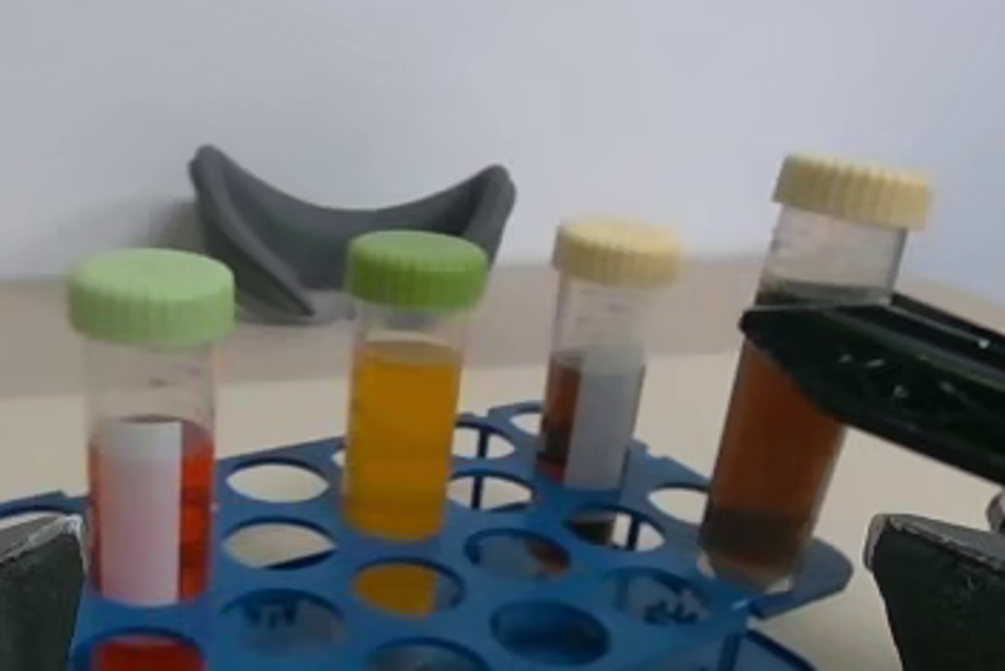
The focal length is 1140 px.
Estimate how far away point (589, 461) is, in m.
0.32
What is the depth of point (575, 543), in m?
0.30
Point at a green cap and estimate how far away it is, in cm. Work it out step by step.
Position in the image: (158, 298)
Opposite edges: (69, 298), (232, 298)
Span in pixels = 232 - 69 = 163 px
Actual span ≈ 3.3 cm
Distance = focal length × actual span / span in pixels = 1140 × 3.3 / 163 = 23.1 cm
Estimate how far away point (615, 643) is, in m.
0.25
